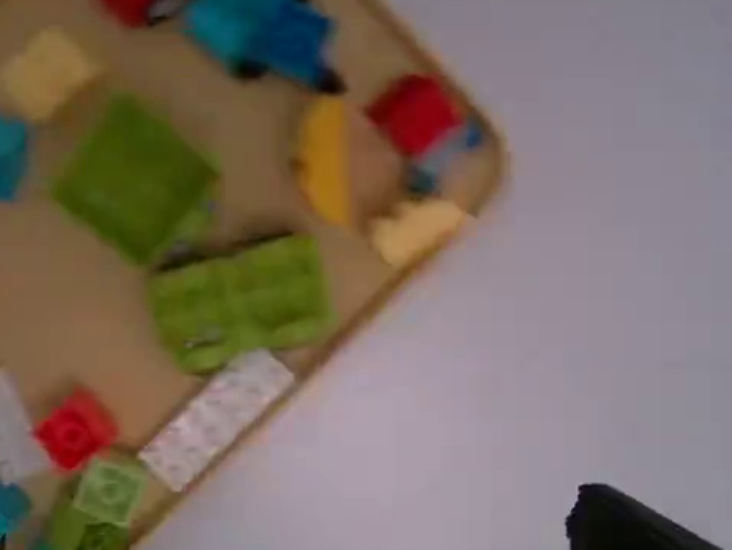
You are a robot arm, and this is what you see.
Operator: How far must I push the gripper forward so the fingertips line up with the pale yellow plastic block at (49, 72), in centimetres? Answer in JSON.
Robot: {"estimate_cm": 25.8}
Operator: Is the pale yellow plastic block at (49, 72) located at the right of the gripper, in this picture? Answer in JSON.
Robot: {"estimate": false}
